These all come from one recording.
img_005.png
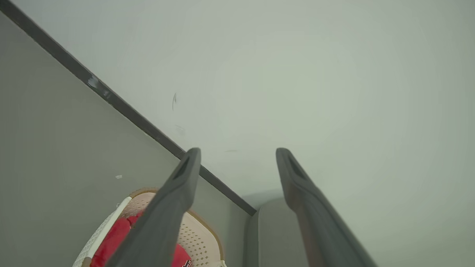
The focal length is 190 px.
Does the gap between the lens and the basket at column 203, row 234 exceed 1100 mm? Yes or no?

no

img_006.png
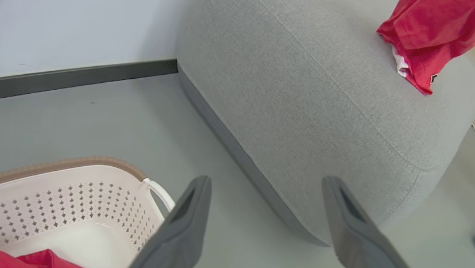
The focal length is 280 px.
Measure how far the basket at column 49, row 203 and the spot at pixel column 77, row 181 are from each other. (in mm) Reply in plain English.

~47 mm

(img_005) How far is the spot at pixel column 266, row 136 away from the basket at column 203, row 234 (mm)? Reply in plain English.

approx 334 mm

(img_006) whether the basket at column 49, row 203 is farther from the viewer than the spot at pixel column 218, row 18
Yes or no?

no

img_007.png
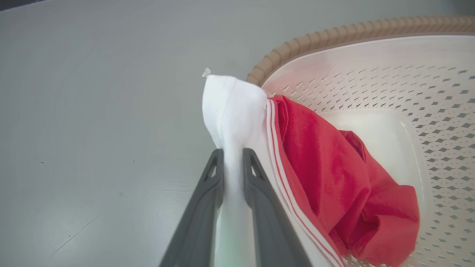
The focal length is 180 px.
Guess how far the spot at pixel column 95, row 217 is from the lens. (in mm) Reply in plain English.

Somewhere near 229 mm.

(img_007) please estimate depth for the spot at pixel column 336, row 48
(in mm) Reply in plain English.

I'd estimate 115 mm.

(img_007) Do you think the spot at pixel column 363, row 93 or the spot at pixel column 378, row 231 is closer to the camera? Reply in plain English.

Going with the spot at pixel column 378, row 231.

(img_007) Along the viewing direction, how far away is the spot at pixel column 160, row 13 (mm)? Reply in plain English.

Depth: 271 mm.

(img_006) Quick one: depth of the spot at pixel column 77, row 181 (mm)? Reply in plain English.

Looks like 387 mm.

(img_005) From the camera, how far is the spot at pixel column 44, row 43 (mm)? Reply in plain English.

I'd estimate 488 mm.

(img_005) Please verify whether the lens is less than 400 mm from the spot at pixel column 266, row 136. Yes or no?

no

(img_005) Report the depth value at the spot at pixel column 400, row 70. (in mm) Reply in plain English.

Depth: 449 mm.

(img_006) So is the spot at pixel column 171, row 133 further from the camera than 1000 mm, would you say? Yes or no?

no

